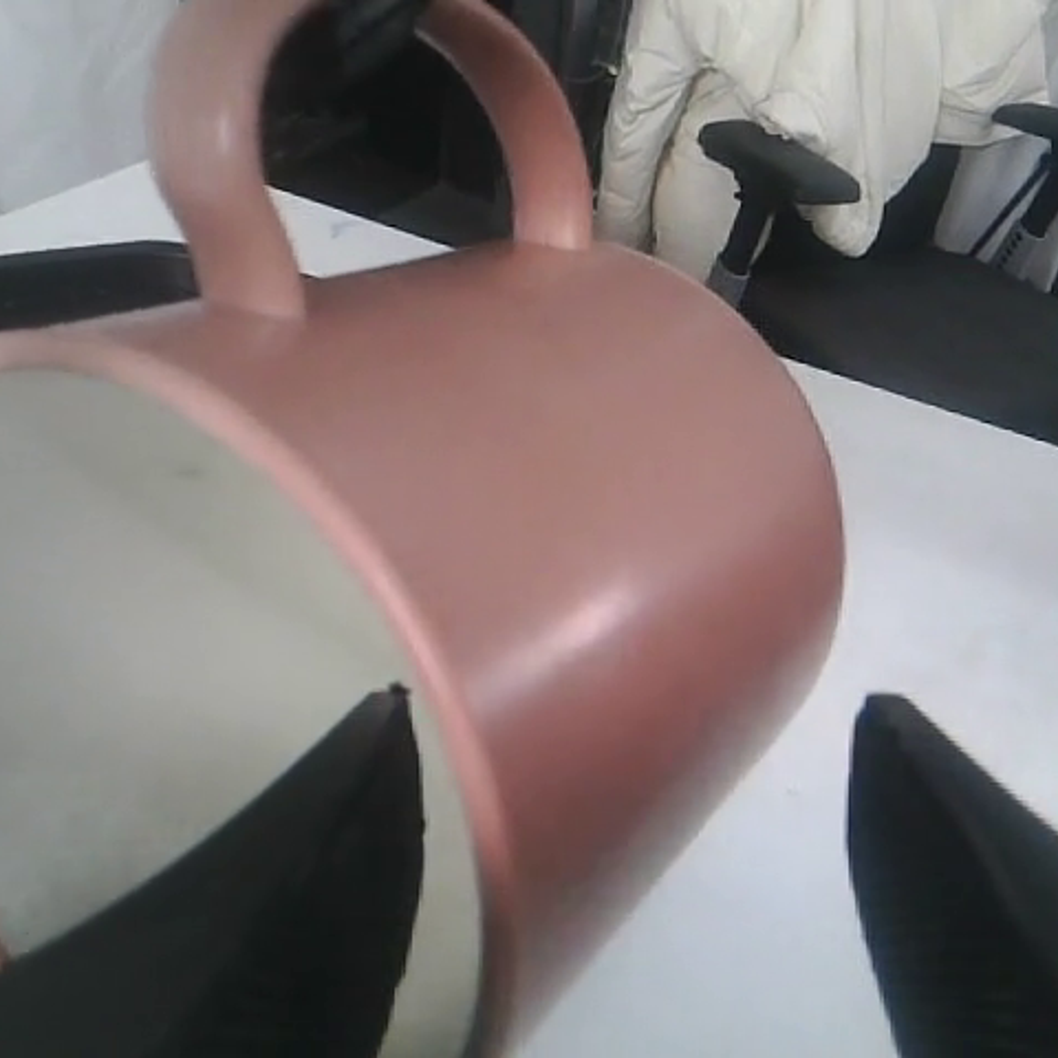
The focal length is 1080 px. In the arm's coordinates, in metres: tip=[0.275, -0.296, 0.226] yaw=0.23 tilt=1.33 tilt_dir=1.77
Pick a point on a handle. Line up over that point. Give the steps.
Handle: at (219, 45)
Where the gripper would land: (641, 769)
Gap right in the picture ≈ -0.054 m
Gap up in the picture ≈ 0.042 m
Picture right, in the arm's axes = (cos(yaw), sin(yaw)) = (cos(0.23), sin(0.23)) = (0.974, 0.228)
Picture up, in the arm's axes = (-sin(yaw), cos(yaw)) = (-0.228, 0.974)
Move = gap right × picture right + gap up × picture up = -0.054 × (0.974, 0.228) + 0.042 × (-0.228, 0.974) = (-0.062, 0.029) m
Target = tip + move = (0.275, -0.296) + (-0.062, 0.029) = (0.213, -0.267) m
Length of the move = √((-0.062)² + 0.029²) = 0.068 m
Lined up before moving (within 0.02 m)? 0.068 ≥ 0.02, so no
